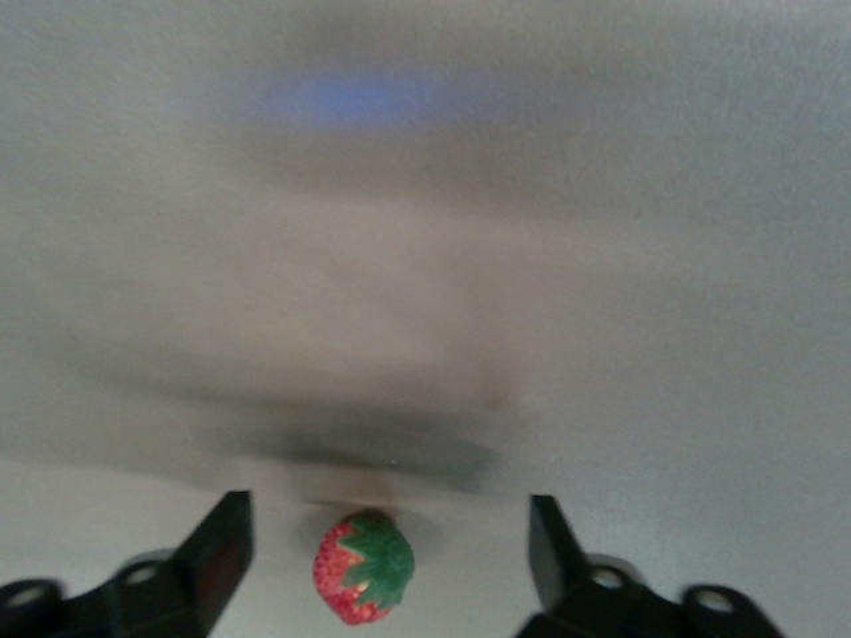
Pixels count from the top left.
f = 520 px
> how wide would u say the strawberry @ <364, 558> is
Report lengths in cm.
Side to side, the width of the strawberry @ <364, 558> is about 3.0 centimetres.
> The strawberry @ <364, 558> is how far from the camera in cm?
Looking through the camera, the strawberry @ <364, 558> is about 16.0 centimetres away.
